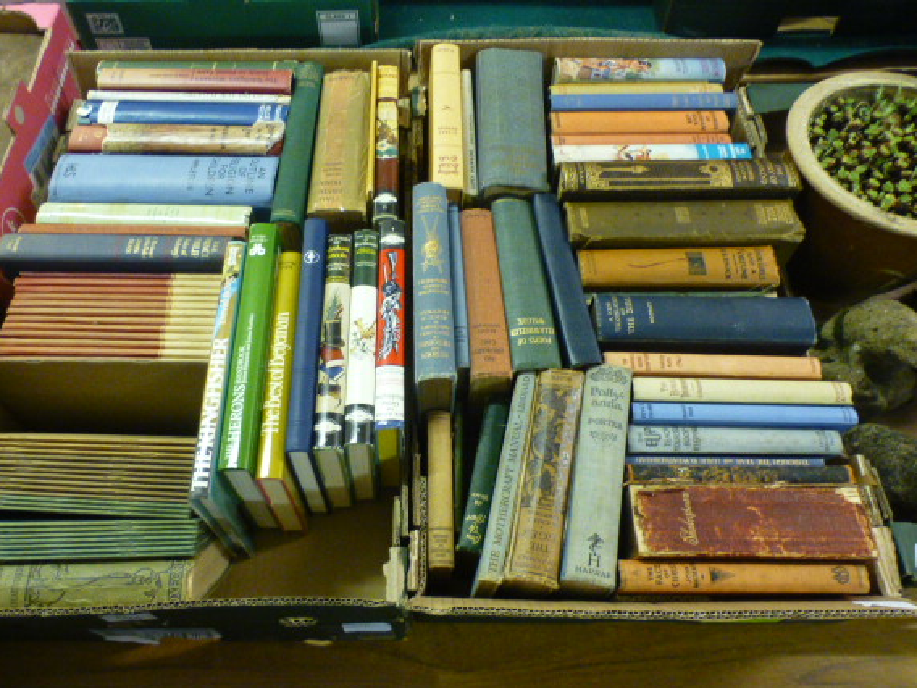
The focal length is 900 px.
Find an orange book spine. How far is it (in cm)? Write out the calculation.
Location: (638, 121)
Edge pixels: (552, 121), (728, 121)
Apparent size = 728 - 552 = 176 px
Physical size ≈ 17.0 cm
Distance = focal length * physical size / apparent size = 900 * 17.0 / 176 = 86.9 cm
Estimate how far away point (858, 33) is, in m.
1.009
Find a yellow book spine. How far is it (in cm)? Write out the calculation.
Location: (446, 120)
Edge pixels: (443, 44), (452, 202)
Apparent size = sqrt((452 - 443)^2 + (202 - 44)^2) = 158 px
Physical size ≈ 15.1 cm
Distance = focal length * physical size / apparent size = 900 * 15.1 / 158 = 86.0 cm
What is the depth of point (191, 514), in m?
0.702
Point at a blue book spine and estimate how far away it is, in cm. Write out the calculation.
Location: (309, 365)
Edge pixels: (309, 507), (312, 220)
Apparent size = sqrt((312 - 309)^2 + (507 - 220)^2) = 287 px
Physical size ≈ 23.5 cm
Distance = focal length * physical size / apparent size = 900 * 23.5 / 287 = 73.7 cm
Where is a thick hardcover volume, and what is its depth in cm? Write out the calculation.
Location: (212, 419)
Edge pixels: (218, 538), (234, 241)
Apparent size = sqrt((234 - 218)^2 + (538 - 241)^2) = 297 px
Physical size ≈ 23.5 cm
Distance = focal length * physical size / apparent size = 900 * 23.5 / 297 = 71.2 cm
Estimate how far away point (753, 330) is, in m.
0.757
